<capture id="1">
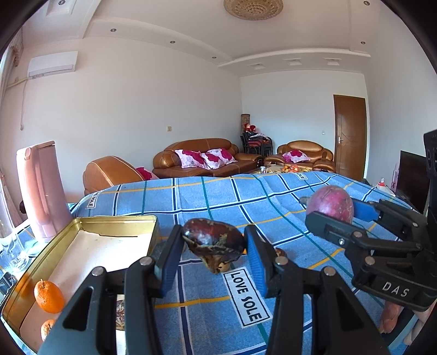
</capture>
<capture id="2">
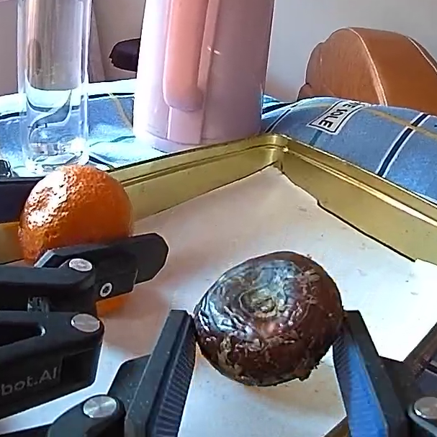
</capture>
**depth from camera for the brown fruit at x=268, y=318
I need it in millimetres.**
Looks like 106 millimeters.

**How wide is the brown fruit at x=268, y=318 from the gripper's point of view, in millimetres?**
My estimate is 35 millimeters.

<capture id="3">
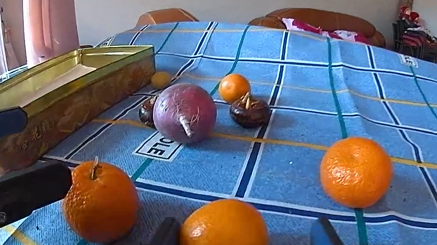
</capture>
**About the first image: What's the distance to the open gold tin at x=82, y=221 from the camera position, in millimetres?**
The depth is 265 millimeters.

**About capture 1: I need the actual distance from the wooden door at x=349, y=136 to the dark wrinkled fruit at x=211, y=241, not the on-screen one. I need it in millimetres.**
I get 4481 millimeters.

